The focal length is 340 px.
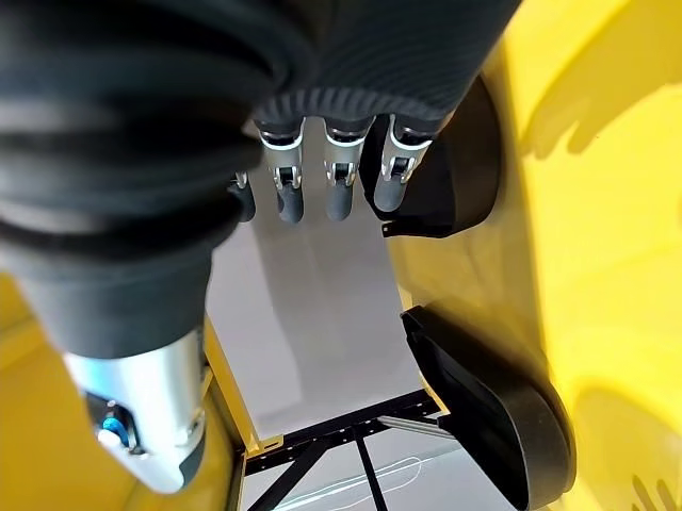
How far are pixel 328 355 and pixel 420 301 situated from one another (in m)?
0.411

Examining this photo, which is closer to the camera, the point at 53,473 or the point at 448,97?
the point at 448,97

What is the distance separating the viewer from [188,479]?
0.091 metres

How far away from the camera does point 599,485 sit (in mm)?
237

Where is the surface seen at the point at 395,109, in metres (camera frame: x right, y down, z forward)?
(0.017, -0.040, 0.082)

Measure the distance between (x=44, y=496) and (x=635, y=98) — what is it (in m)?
0.410

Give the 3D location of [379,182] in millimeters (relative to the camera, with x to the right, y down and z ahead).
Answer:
(28, -46, 172)

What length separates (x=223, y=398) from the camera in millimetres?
551

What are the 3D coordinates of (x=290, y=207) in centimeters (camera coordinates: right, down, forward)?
(-1.9, -3.6, 18.8)

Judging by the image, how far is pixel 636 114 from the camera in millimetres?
139

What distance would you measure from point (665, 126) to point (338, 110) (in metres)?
0.140

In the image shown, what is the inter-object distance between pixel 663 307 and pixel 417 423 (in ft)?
1.641

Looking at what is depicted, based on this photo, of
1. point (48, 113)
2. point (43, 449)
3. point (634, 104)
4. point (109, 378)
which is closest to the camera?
point (48, 113)

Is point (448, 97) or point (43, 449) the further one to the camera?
point (43, 449)

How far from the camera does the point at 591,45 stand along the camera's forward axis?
14.8cm

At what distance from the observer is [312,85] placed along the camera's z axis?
6.8 centimetres

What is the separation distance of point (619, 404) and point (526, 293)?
0.275 feet

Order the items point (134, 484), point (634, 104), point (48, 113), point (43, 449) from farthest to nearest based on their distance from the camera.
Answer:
point (134, 484) → point (43, 449) → point (634, 104) → point (48, 113)

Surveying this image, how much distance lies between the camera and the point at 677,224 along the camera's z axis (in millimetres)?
137

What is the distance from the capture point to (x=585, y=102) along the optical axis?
16.0cm

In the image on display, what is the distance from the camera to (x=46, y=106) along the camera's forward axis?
0.040 meters

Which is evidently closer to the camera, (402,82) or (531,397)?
(402,82)

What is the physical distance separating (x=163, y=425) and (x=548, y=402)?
29.4 cm
